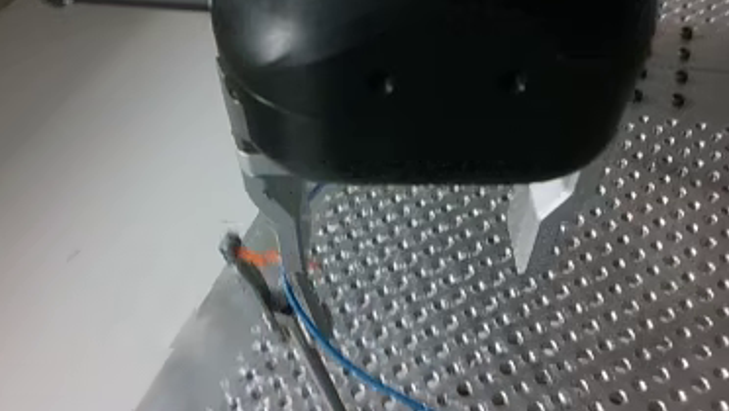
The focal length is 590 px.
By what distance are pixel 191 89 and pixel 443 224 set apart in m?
1.574

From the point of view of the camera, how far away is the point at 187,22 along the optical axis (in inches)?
82.26

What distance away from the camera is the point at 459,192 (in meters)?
0.443

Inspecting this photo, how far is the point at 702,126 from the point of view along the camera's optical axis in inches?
17.62

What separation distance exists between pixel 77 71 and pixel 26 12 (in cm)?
58.3

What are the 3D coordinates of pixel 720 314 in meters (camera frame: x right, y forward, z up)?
(0.211, 0.351, -0.064)

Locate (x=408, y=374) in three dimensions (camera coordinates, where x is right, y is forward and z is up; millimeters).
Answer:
(27, 355, -102)

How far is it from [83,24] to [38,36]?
17.5cm

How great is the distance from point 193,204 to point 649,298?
4.264 feet

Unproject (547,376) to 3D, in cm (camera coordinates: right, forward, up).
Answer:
(10.6, 34.2, -9.9)

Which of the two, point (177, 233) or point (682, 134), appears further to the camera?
point (177, 233)

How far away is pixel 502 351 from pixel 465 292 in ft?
0.151

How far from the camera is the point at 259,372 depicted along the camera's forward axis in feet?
1.235

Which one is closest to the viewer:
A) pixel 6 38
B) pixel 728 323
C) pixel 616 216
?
pixel 728 323

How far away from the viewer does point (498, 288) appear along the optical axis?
381 millimetres

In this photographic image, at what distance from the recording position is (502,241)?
404 millimetres

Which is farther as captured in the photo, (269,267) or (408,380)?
(269,267)

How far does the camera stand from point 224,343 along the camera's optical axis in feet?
1.297

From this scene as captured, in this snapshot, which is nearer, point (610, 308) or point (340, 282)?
point (610, 308)

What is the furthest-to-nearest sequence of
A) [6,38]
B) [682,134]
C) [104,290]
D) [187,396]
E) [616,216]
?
[6,38]
[104,290]
[682,134]
[616,216]
[187,396]

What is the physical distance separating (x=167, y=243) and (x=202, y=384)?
3.683 ft

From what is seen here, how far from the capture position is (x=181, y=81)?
1872mm

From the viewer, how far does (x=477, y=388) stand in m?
0.342
